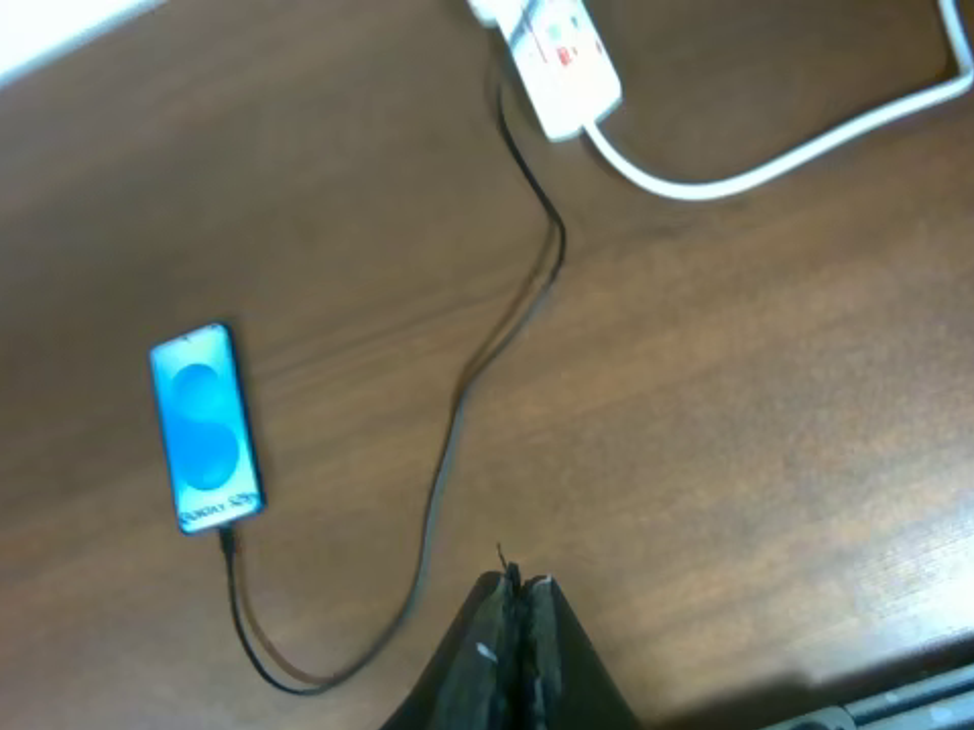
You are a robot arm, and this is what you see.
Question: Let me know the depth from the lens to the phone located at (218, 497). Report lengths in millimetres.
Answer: 510

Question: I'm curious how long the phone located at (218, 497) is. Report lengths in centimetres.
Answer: 15.8

